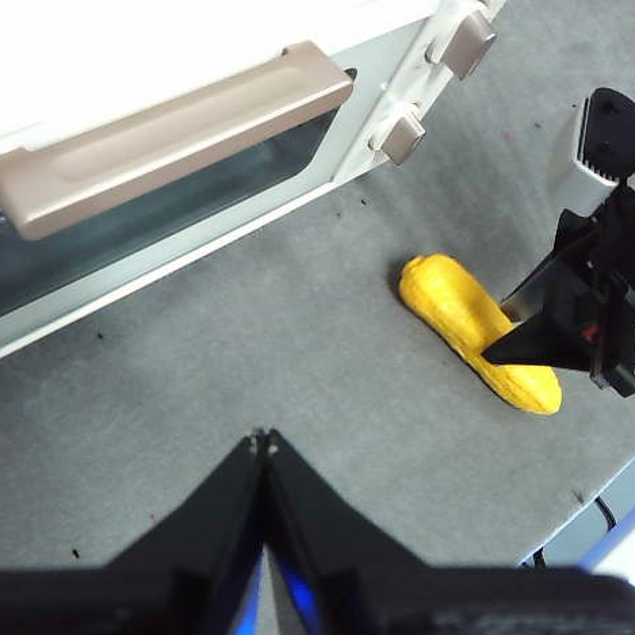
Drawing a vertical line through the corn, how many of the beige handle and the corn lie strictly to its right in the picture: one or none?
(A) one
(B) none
(B)
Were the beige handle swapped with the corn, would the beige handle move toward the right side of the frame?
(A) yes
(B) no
(A)
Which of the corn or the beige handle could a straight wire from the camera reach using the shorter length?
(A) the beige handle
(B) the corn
(A)
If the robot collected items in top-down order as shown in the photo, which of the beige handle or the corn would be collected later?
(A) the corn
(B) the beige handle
(A)
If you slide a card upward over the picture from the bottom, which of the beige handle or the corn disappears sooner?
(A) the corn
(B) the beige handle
(A)
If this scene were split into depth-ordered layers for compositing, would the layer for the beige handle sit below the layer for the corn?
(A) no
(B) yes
(A)
